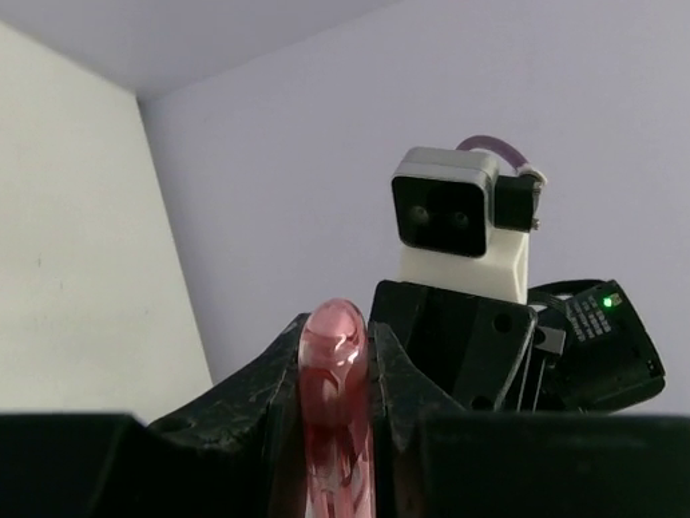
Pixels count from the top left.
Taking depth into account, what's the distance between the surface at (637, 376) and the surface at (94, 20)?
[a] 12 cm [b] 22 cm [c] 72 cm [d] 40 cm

c

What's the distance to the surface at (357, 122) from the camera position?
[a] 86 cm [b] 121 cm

a

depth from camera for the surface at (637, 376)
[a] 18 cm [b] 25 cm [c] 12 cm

b

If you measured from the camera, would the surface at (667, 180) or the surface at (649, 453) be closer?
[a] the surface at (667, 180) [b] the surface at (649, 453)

b

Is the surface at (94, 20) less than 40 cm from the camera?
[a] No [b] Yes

a

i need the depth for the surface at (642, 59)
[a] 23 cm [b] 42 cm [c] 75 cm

c

